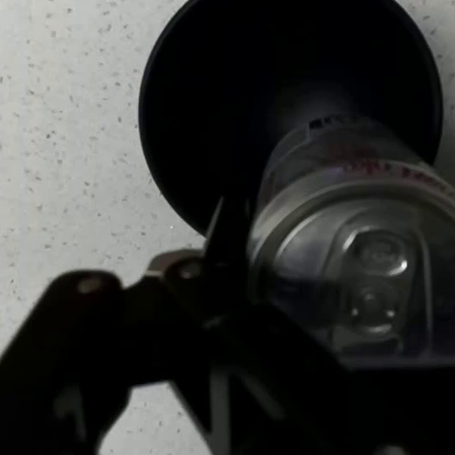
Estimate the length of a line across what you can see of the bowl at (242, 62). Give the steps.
Real span ≈ 12.0 cm
Opposite edges: (138, 126), (424, 39)
Span in pixels = √((424 - 138)² + (126 - 39)²) = 299 px
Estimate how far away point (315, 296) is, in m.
0.14
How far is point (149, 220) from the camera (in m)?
0.33
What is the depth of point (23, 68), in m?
0.31
